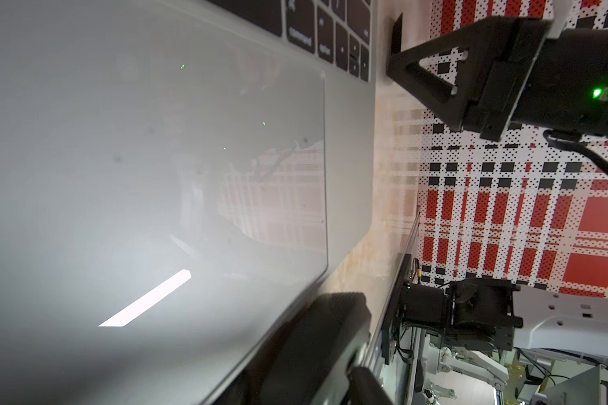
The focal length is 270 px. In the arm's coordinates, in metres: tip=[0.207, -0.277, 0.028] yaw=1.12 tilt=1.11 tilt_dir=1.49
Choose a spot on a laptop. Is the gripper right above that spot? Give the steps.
Laptop: pixel (141, 138)
Where the gripper would land: (296, 383)
Gap right in the picture ≈ -0.042 m
Gap up in the picture ≈ 0.073 m
Picture right, in the arm's axes = (cos(yaw), sin(yaw)) = (cos(1.12), sin(1.12)) = (0.436, 0.900)
Picture up, in the arm's axes = (-sin(yaw), cos(yaw)) = (-0.900, 0.436)
Move = gap right * picture right + gap up * picture up = -0.042 * (0.436, 0.900) + 0.073 * (-0.900, 0.436) = (-0.084, -0.006) m
Target = tip + move = (0.207, -0.277) + (-0.084, -0.006) = (0.123, -0.283) m
Length of the move = sqrt((-0.084)^2 + (-0.006)^2) = 0.084 m
Lined up (within 0.02 m)? 0.084 >= 0.02, so no
